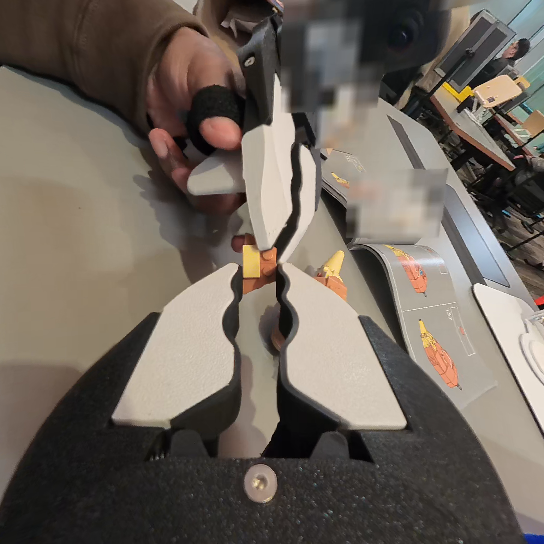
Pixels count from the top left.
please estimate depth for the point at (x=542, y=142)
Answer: Approximately 385.7 cm
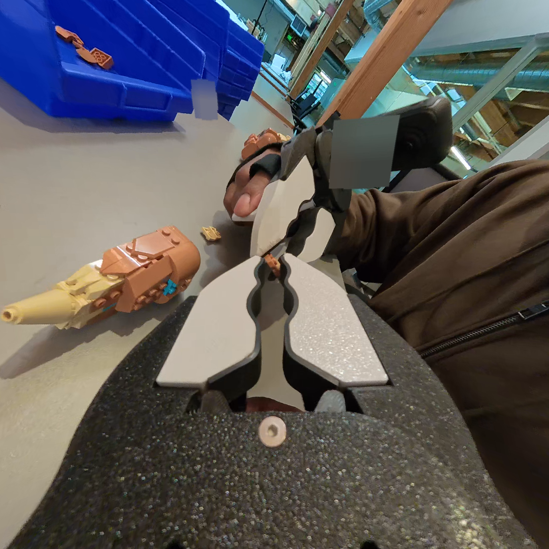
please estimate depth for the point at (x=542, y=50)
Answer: Approximately 199.7 cm
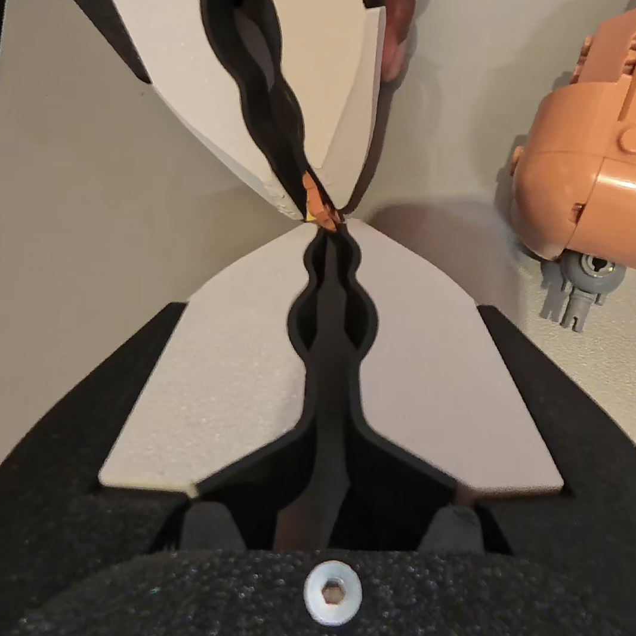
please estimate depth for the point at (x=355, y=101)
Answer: Approximately 11.4 cm
